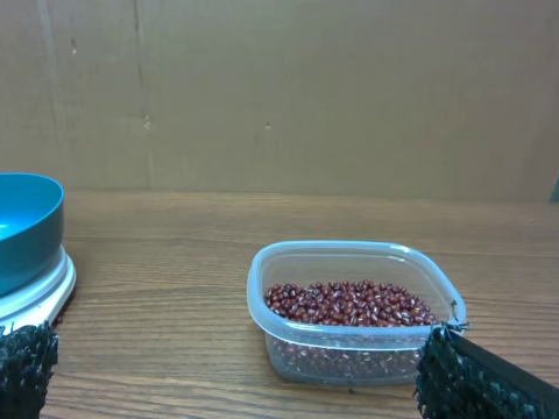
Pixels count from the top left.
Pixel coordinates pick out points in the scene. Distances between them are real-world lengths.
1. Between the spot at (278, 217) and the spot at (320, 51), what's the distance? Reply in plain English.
About 243 mm.
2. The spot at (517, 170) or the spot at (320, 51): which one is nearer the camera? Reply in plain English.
That's the spot at (320, 51).
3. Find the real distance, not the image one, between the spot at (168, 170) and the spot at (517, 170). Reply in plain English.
approx 560 mm
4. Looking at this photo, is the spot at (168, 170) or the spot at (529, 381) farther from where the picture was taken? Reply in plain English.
The spot at (168, 170) lies farther out.
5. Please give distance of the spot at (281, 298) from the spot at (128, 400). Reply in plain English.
Roughly 147 mm.
